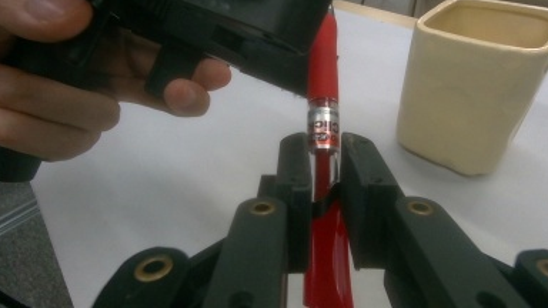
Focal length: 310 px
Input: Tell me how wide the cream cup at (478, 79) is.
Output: Probably around 8.4 cm.
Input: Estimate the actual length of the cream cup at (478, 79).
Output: around 13.1 cm
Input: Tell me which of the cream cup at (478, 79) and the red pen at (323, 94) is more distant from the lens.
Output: Probably the cream cup.
